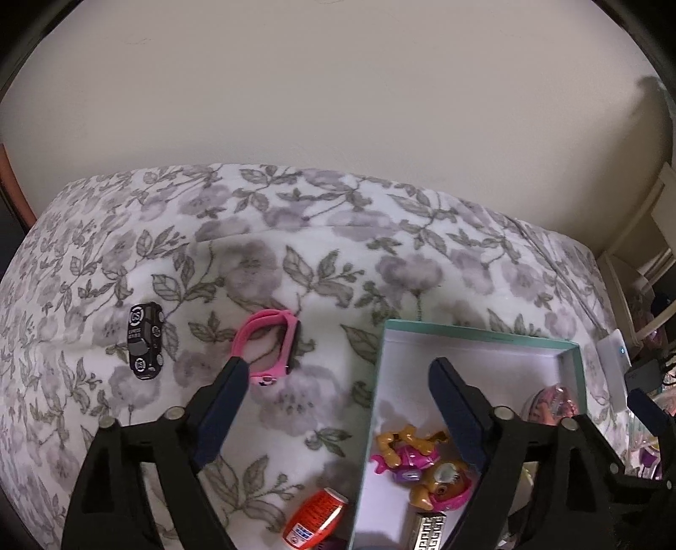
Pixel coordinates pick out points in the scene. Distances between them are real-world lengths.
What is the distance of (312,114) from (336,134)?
4.4 centimetres

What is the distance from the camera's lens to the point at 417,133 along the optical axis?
0.957 ft

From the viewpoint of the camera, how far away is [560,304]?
9.74 inches

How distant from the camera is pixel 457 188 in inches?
13.39

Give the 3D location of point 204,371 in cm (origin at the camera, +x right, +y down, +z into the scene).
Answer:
(-11.1, 6.7, 19.0)

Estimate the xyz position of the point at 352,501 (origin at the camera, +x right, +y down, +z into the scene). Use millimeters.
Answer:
(11, 154, 145)

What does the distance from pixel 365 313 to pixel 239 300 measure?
11.6cm

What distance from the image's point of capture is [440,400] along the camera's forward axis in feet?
0.304

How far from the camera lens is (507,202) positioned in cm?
33.5

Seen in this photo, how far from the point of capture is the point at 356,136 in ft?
1.014

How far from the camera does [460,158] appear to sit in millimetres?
305

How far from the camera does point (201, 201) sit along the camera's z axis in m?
0.299

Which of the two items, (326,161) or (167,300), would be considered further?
(326,161)

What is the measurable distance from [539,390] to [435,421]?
127 mm

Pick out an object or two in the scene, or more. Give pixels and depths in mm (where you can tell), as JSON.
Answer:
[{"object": "pink watch band", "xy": [271, 351]}, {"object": "small red can", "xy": [315, 518]}, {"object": "black toy car", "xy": [145, 341], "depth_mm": 176}, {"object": "teal box", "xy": [482, 334], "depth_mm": 196}]

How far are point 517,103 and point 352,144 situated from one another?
9.75 inches

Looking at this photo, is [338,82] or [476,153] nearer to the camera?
[338,82]
